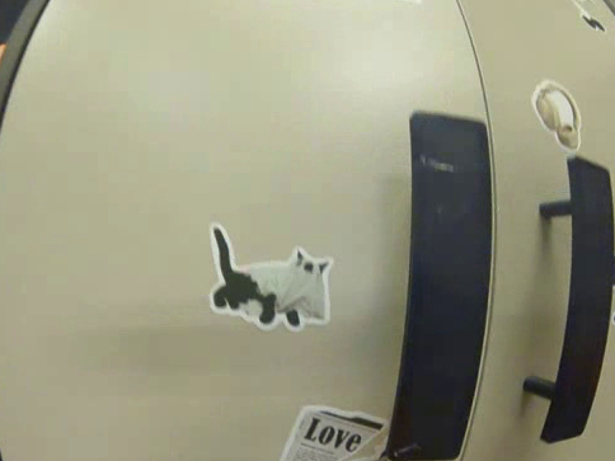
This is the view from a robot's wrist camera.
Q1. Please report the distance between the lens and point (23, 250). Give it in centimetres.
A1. ~18.4 centimetres.

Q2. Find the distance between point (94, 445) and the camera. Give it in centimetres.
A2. ~17.6 centimetres.

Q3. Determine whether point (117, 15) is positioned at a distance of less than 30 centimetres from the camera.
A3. Yep.

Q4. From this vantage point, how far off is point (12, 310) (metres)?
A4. ~0.178 metres.

